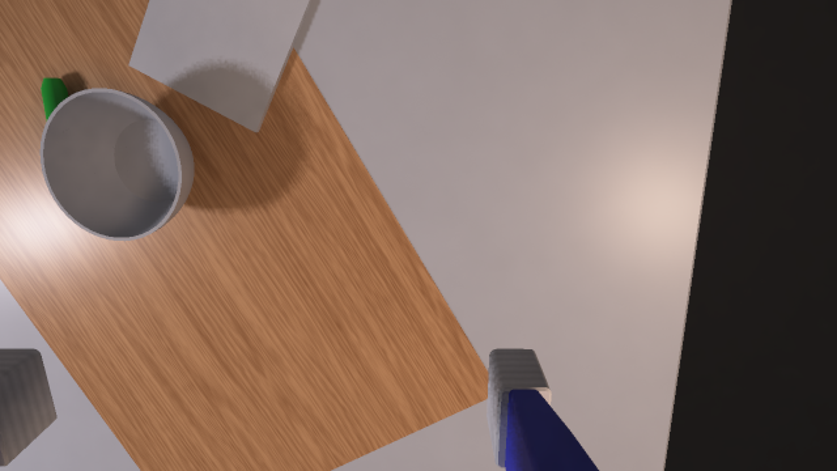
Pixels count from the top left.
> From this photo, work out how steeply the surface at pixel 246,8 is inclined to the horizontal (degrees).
Approx. 0°
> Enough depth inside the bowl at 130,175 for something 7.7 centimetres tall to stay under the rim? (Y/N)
N
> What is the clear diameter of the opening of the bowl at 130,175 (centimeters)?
Approx. 9.2 centimetres
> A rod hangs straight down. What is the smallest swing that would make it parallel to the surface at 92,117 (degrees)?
Approx. 23°
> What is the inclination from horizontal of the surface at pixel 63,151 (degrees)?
Approx. 74°
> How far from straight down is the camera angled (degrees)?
Approx. 15°
